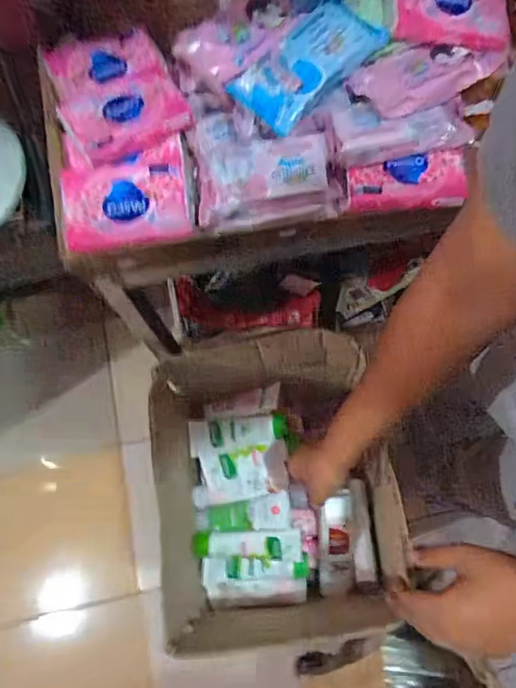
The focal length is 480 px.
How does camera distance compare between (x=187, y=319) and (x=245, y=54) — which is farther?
(x=187, y=319)

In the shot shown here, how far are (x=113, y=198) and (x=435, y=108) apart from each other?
0.431 meters

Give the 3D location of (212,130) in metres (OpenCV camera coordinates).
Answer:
(-0.061, -0.304, 0.731)

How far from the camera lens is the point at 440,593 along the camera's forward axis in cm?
42.9

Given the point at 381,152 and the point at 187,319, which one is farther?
the point at 187,319

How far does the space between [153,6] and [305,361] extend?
601mm

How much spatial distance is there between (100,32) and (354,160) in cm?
51.5

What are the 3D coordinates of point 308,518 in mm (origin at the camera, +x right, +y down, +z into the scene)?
(83, 282, 756)

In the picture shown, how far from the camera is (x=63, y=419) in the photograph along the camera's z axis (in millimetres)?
1657

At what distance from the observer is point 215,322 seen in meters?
1.089

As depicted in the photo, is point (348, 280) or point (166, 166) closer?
point (166, 166)

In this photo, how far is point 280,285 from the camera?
1.065 m

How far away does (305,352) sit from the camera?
2.424 ft

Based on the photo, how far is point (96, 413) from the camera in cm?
171.7

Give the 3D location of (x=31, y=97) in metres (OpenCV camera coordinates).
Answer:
(-0.413, -0.451, 0.982)

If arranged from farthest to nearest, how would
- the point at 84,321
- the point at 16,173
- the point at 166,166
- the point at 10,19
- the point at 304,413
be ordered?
1. the point at 84,321
2. the point at 16,173
3. the point at 10,19
4. the point at 304,413
5. the point at 166,166

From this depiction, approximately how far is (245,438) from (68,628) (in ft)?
3.412

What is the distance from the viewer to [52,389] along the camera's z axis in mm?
1631

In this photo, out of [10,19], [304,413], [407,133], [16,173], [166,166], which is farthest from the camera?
[16,173]

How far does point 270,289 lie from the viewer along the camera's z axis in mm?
1067

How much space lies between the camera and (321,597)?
0.716 metres

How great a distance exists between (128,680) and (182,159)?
138.8 cm

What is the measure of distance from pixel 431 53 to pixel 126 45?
17.43 inches
